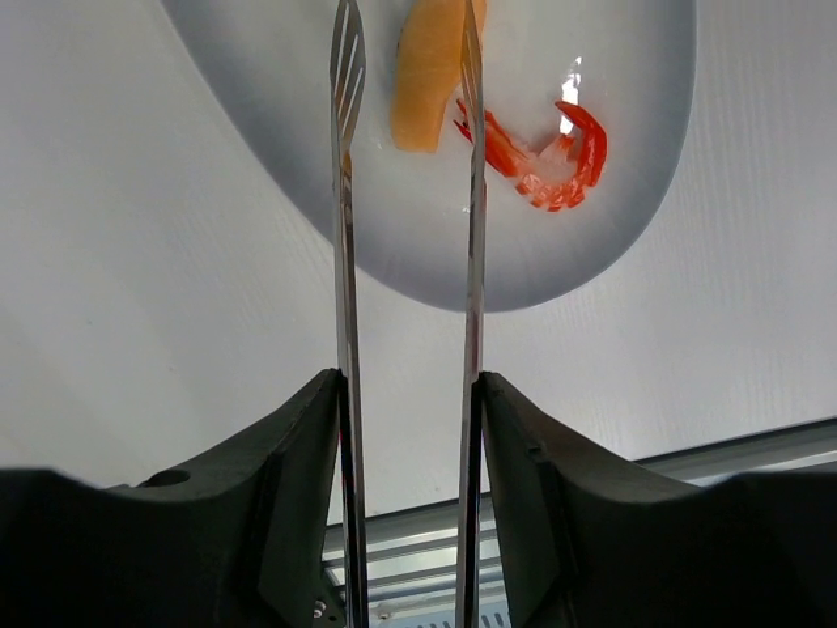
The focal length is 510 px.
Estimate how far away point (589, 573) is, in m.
0.06
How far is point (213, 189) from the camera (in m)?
0.27
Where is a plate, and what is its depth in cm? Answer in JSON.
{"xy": [617, 55], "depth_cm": 22.1}
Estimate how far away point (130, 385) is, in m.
0.32
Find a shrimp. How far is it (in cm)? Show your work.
Location: (532, 170)
Edges: (487, 156), (606, 156)
Apparent size = 606 - 487 = 119 px
Real size ≈ 5.5 cm
Depth = focal length · real size / apparent size = 510 · 5.5 / 119 = 23.6 cm
